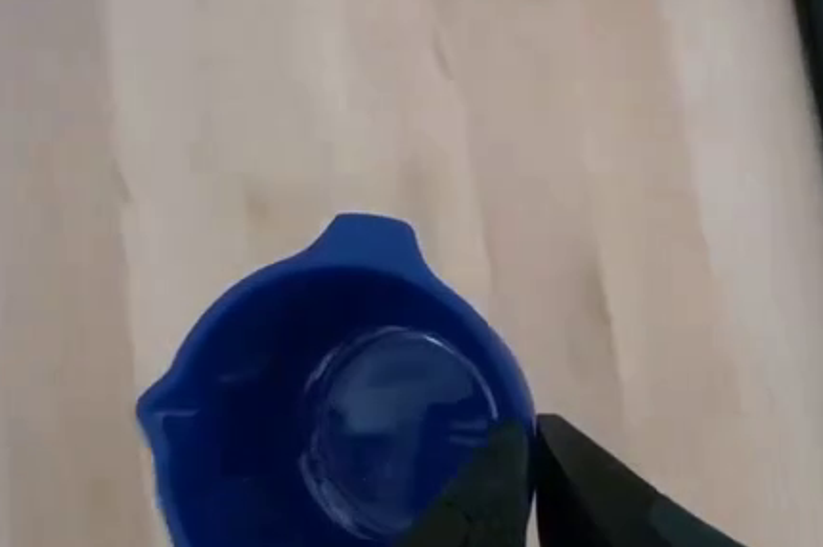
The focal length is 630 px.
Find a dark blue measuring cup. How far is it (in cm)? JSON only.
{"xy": [332, 396], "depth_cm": 14.2}
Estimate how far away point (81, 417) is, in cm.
22.5
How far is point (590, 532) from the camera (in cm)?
6.9
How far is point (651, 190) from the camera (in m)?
0.263
